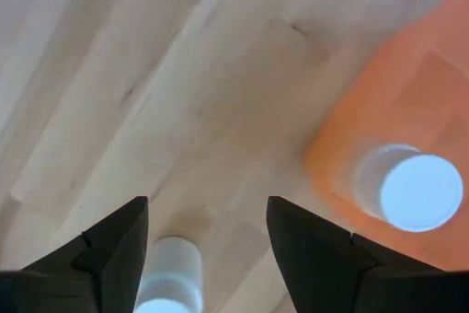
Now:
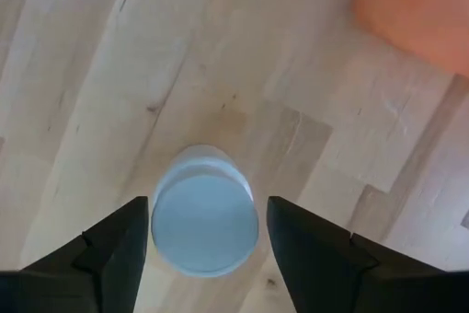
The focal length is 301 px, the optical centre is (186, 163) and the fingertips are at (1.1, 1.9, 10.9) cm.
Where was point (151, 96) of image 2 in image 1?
[146, 187]
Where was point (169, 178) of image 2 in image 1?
[151, 280]
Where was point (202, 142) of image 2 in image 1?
[178, 234]
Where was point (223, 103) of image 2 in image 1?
[196, 208]
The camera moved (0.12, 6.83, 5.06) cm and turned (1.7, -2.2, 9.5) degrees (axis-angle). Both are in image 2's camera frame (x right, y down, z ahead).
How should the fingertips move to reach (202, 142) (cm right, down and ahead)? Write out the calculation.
Match in image 1: (178, 234)
Lens distortion: small
Without the rotation = (178, 234) rotated by (-1.7, 2.2, -9.5) degrees = (202, 243)
Shift in y = 243 - 142 = 101 px
Pixels from centre = 243 - 163 = 80 px
Depth = (focal length * move down - pixels from centre * move ahead) / shift = (301 * 6.83 - 80 * 5.06) / 101 = (2055.83 - 404.8) / 101 = 1651.03 / 101 = 16.3 cm
Right of the camera = (x - centre x) * depth / focal length = (202 - 186) * 16.3 / 301 = 0.9 cm
Down from the camera = (y - centre y) * depth / focal length = (142 - 163) * 16.3 / 301 = -1.1 cm
Offset = (right, down, depth) - fingertips = (0.9, -1.1, 16.3) - (1.1, 1.9, 10.9) = (-0.2, -3.0, 5.4) cm
Between the fingers? no
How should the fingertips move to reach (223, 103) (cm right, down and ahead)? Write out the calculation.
Match in image 1: (196, 208)
Lens distortion: small
Without the rotation = (196, 208) rotated by (-1.7, 2.2, -9.5) degrees = (216, 214)
Shift in y = 214 - 103 = 111 px
Pixels from centre = 214 - 163 = 51 px
Depth = (focal length * move down - pixels from centre * move ahead) / shift = (301 * 6.83 - 51 * 5.06) / 111 = (2055.83 - 258.06) / 111 = 1797.77 / 111 = 16.2 cm
Right of the camera = (x - centre x) * depth / focal length = (223 - 186) * 16.2 / 301 = 2.0 cm
Down from the camera = (y - centre y) * depth / focal length = (103 - 163) * 16.2 / 301 = -3.2 cm
Offset = (right, down, depth) - fingertips = (2.0, -3.2, 16.2) - (1.1, 1.9, 10.9) = (0.9, -5.1, 5.3) cm
Between the fingers? no
